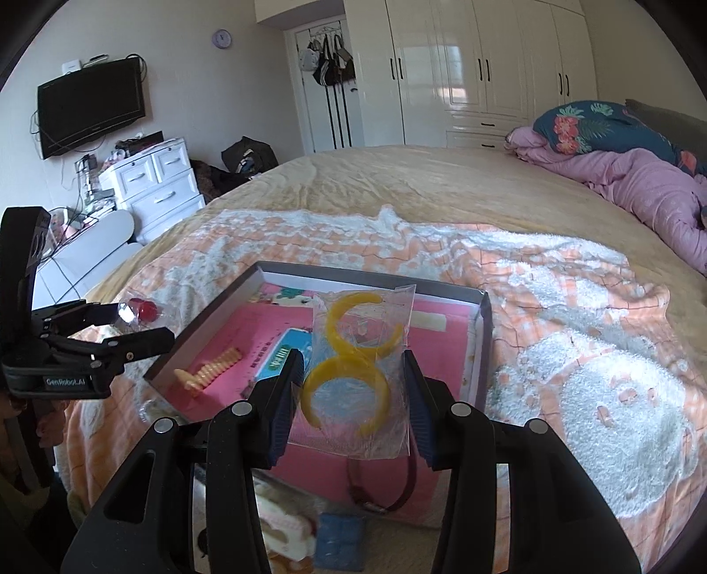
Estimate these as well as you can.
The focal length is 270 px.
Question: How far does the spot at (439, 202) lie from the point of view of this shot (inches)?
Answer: 23.5

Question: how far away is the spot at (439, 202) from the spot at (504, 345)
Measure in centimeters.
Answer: 46.1

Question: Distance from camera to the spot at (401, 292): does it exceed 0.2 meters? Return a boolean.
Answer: false

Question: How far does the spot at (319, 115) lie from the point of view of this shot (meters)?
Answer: 2.853

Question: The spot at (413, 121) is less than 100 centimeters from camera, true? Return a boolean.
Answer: false

